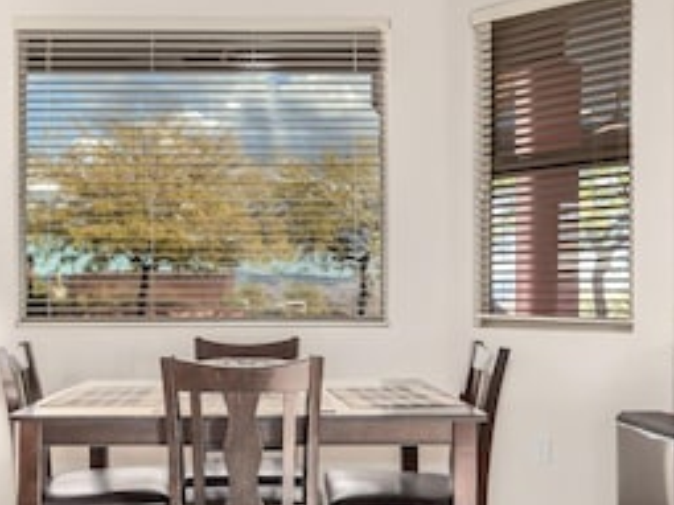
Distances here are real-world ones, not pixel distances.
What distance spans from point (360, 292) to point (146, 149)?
4.08 ft

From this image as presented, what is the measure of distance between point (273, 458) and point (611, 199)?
1.80 m

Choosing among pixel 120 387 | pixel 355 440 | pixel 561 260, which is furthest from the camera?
pixel 561 260

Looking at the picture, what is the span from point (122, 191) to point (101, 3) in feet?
2.97

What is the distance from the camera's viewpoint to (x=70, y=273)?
4.25 m

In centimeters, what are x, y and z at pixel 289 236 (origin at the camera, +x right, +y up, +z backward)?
(-24, 8, -436)

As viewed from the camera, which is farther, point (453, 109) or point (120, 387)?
point (453, 109)

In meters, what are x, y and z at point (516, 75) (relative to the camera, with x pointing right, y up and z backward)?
(0.81, 0.81, -4.23)

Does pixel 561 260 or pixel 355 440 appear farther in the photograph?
pixel 561 260

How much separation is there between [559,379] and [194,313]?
1.69m

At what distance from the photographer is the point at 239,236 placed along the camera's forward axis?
14.2ft

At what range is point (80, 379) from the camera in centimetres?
419

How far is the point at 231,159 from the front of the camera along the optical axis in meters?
4.32

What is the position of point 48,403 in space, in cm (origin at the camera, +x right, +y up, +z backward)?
(-88, -46, -267)

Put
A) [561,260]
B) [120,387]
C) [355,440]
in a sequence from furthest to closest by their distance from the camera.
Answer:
[561,260], [120,387], [355,440]

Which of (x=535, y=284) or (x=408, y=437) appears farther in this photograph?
(x=535, y=284)

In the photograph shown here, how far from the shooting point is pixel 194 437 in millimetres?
2319

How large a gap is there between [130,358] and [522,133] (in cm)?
210

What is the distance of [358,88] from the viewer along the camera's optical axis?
4.40 m

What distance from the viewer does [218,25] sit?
4309 mm

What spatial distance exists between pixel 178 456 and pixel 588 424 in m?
2.20

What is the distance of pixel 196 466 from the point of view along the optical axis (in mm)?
2346

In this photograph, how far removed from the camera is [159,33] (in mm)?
4289
